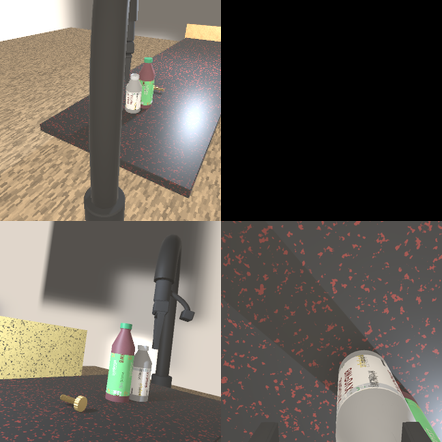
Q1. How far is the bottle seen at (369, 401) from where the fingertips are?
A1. Around 4.1 cm, I'd say.

